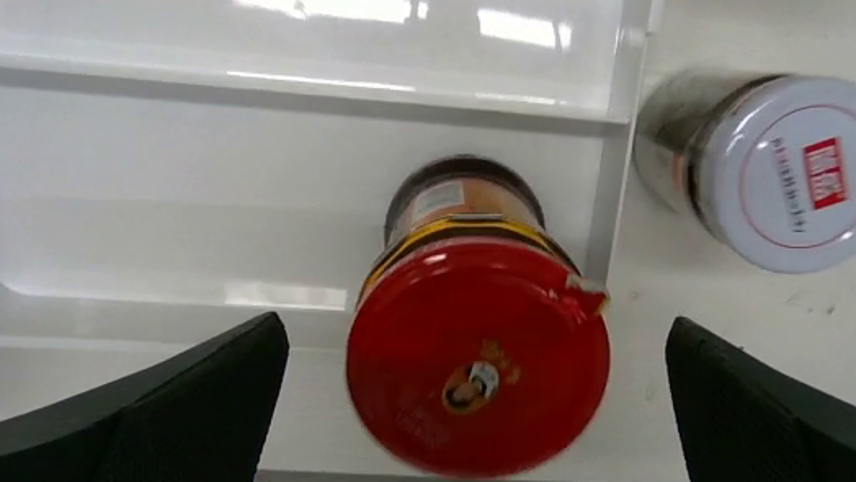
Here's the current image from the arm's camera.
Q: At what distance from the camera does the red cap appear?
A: About 151 mm.
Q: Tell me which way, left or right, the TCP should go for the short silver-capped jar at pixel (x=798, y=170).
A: Right.
